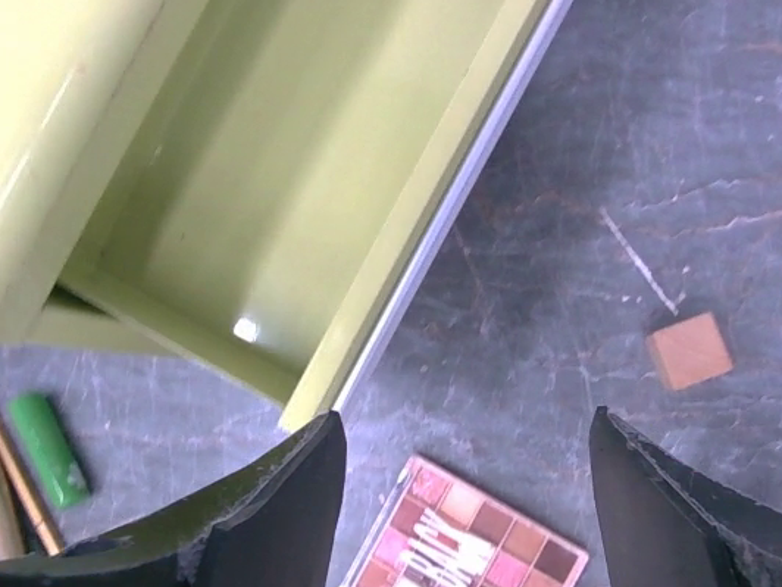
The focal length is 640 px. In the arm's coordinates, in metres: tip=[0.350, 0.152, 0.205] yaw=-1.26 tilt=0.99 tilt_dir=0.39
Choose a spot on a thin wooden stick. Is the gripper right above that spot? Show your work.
Thin wooden stick: at (37, 511)
Going straight down, the gripper lands at: (511, 423)
Offset right in the picture ≈ -0.273 m
Offset up in the picture ≈ -0.052 m
Picture right, in the arm's axes = (cos(yaw), sin(yaw)) = (cos(-1.26), sin(-1.26)) = (0.306, -0.952)
Picture up, in the arm's axes = (-sin(yaw), cos(yaw)) = (0.952, 0.306)
Move = offset right · picture right + offset up · picture up = -0.273 · (0.306, -0.952) + (-0.052) · (0.952, 0.306) = (-0.133, 0.244) m
New position = tip + move = (0.350, 0.152) + (-0.133, 0.244) = (0.217, 0.396) m
Distance to move = √((-0.133)² + 0.244²) = 0.278 m
Lined up (within 0.02 m)? 0.278 ≥ 0.02, so no
